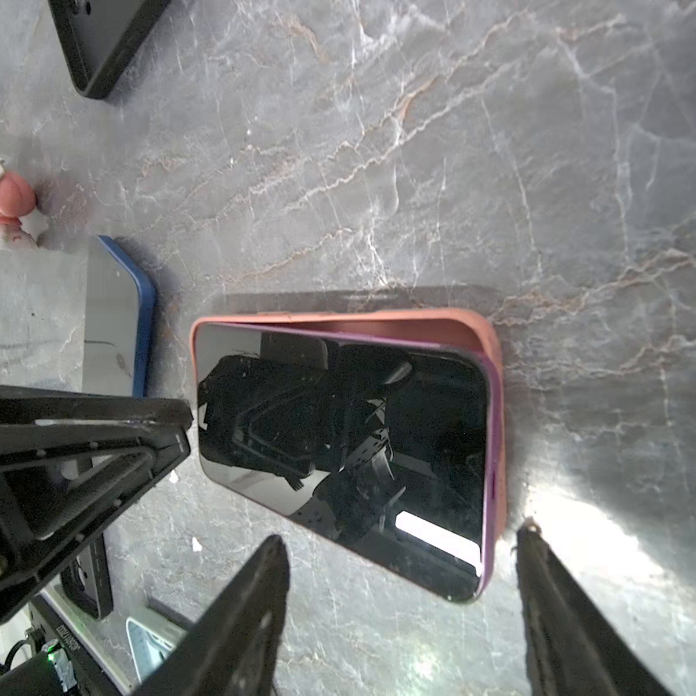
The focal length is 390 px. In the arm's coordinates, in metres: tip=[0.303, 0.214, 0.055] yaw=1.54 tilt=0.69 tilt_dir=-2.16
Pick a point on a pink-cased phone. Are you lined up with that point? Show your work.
Pink-cased phone: pixel (495, 431)
Where the gripper would land if lowered vertically: (442, 511)
Gap right in the image ≈ 0.014 m
Gap up in the image ≈ 0.024 m
Image right, in the arm's axes = (cos(yaw), sin(yaw)) = (cos(1.54), sin(1.54)) = (0.031, 1.000)
Image up, in the arm's axes = (-sin(yaw), cos(yaw)) = (-1.000, 0.031)
Move = gap right · image right + gap up · image up = 0.014 · (0.031, 1.000) + 0.024 · (-1.000, 0.031) = (-0.024, 0.015) m
Goal = tip + move = (0.303, 0.214) + (-0.024, 0.015) = (0.279, 0.229) m
Distance to move = √((-0.024)² + 0.015²) = 0.028 m
Lined up (within 0.02 m)? 0.028 ≥ 0.02, so no
